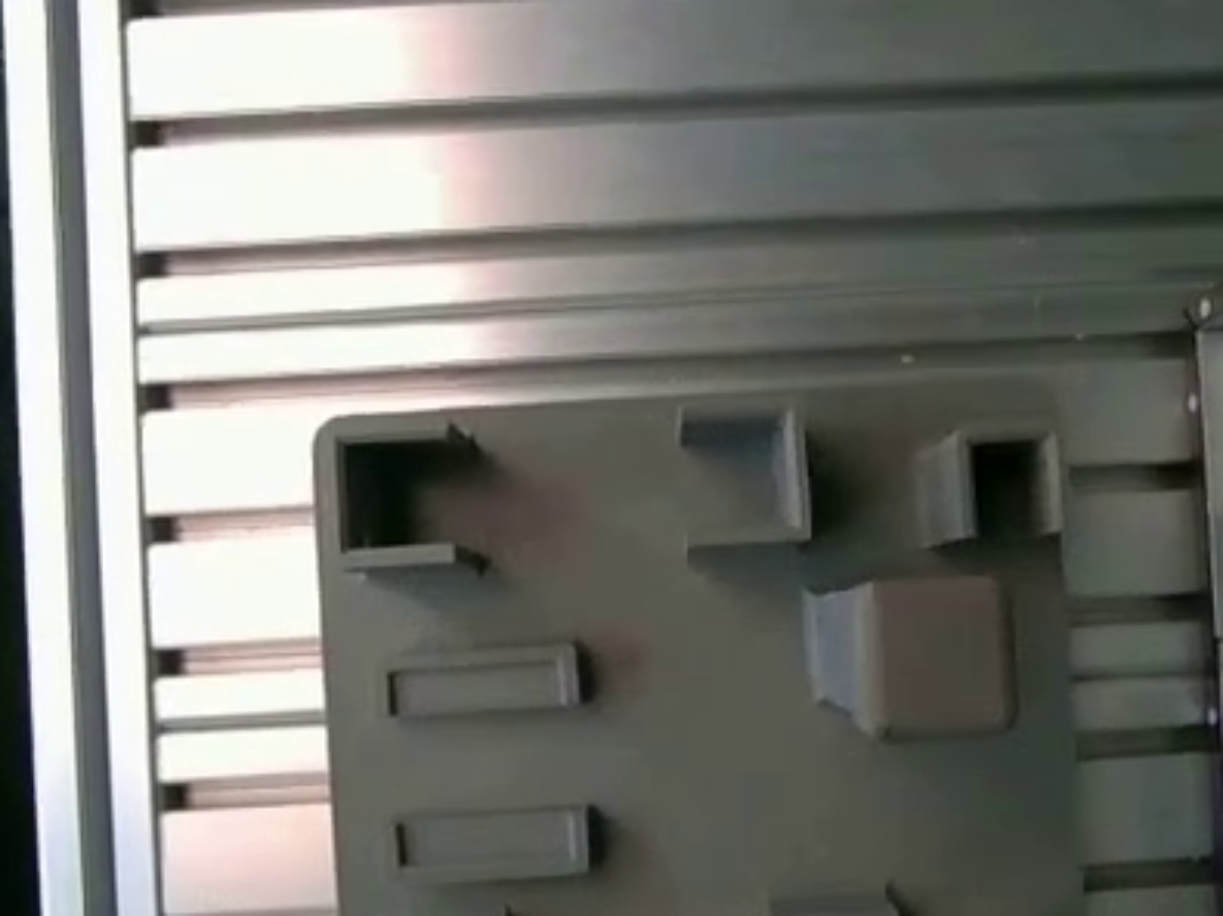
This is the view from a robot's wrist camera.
The span of the grey moulded plastic holder located at (986, 481) from edge to edge is 0.042 meters.
The camera sees the grey moulded plastic holder located at (986, 481) at a depth of 0.347 meters.
